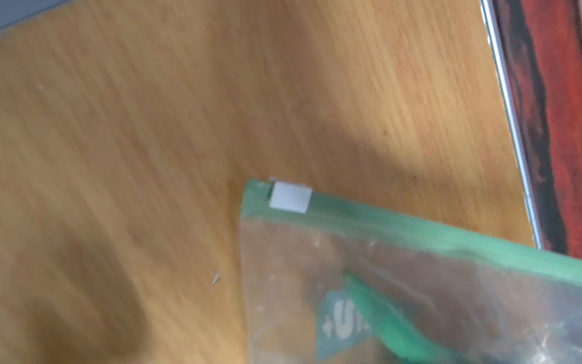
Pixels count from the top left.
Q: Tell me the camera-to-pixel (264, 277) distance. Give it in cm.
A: 13.1
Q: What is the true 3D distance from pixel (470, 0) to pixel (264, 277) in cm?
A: 22.1
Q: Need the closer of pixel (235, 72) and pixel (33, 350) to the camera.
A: pixel (33, 350)
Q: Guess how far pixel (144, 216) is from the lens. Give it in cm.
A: 10.5
